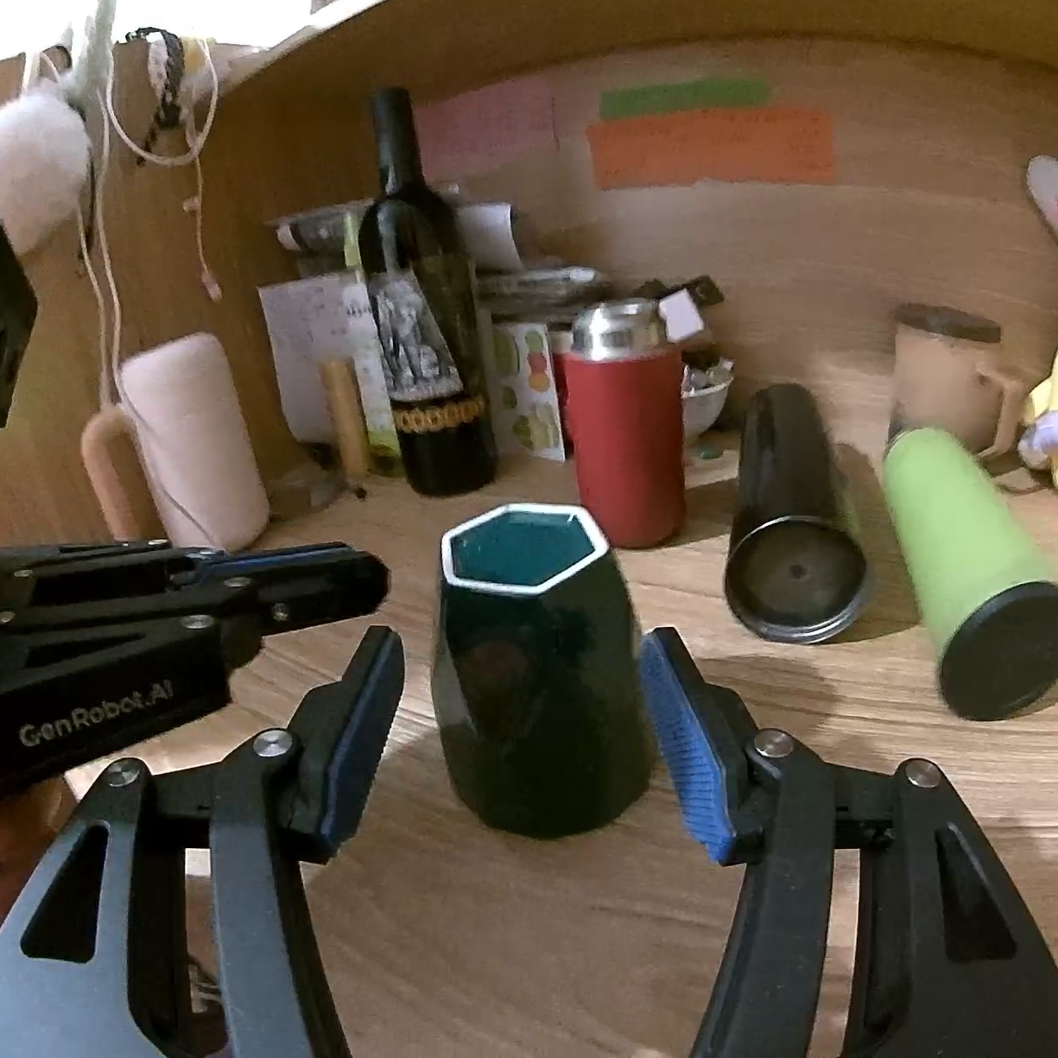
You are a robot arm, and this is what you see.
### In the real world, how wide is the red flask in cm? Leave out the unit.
5.9

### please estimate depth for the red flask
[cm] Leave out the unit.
24.2

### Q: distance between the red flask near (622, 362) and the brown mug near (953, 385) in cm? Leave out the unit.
24.2

